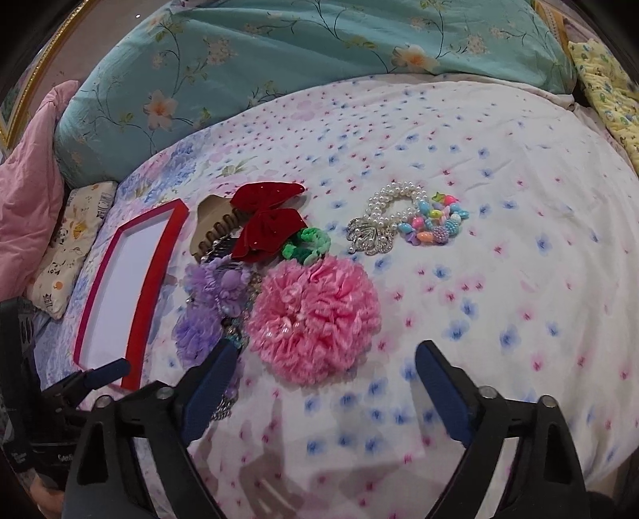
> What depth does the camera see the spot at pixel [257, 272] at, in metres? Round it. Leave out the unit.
0.24
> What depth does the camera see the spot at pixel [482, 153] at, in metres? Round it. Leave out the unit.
0.22
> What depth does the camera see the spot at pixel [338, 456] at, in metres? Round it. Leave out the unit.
0.12
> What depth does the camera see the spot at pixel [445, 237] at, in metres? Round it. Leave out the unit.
0.18
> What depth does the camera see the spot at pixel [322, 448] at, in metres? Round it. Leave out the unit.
0.13
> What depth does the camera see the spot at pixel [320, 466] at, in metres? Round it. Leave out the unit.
0.12
